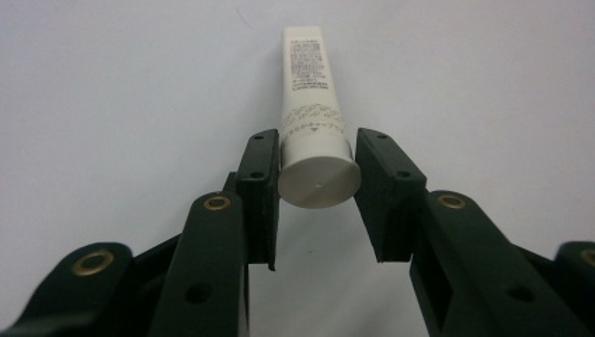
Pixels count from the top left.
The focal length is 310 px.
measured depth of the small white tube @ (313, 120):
9.8 cm
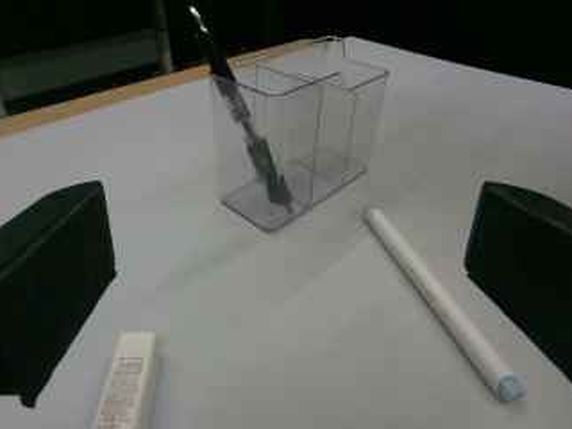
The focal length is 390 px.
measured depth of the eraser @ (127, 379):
16.8 cm
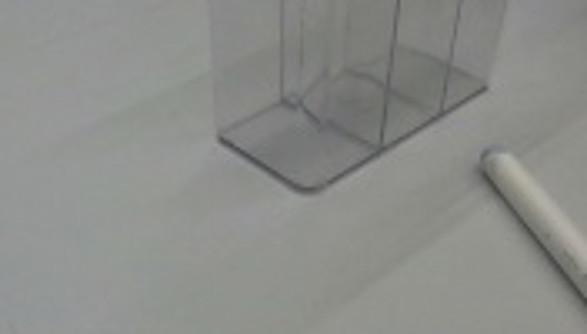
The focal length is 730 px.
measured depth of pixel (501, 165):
28.6 cm
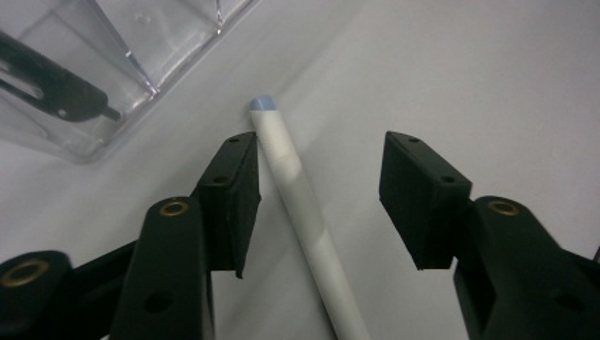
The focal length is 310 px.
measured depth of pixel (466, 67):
16.3 cm
